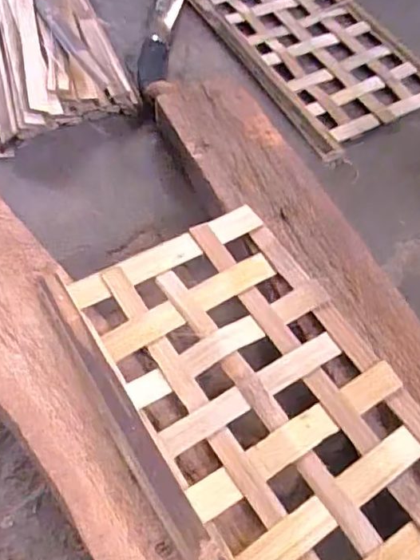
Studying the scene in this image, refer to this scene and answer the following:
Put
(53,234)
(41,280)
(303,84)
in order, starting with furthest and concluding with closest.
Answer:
(303,84), (53,234), (41,280)

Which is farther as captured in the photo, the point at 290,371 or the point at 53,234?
the point at 53,234

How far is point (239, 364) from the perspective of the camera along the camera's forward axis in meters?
0.45

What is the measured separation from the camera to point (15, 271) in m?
0.50

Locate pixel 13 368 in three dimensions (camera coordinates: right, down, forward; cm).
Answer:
(-17.1, 7.7, 44.9)

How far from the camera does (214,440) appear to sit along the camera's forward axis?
417 millimetres

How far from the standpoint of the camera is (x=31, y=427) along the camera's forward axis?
42.4 centimetres

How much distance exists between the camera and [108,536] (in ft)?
1.26

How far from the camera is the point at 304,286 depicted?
0.50 m

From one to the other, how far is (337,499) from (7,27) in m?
0.70

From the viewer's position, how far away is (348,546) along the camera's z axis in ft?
1.23

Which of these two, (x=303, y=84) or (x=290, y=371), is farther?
(x=303, y=84)

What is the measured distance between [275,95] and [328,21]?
19.5cm

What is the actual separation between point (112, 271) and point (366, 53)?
1.678 feet

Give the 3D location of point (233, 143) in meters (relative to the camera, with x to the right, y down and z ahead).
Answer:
(0.027, -0.154, 0.596)

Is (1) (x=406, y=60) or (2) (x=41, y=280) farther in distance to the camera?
(1) (x=406, y=60)

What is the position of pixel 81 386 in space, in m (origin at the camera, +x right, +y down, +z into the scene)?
(-0.111, 0.092, 0.441)

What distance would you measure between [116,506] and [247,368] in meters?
0.15

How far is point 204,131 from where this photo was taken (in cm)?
59.7

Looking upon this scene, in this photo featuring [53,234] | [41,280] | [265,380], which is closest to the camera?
[265,380]

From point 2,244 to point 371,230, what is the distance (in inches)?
15.99

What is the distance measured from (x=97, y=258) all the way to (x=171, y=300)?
13.4 cm

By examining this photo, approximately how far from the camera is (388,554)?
37.1 cm
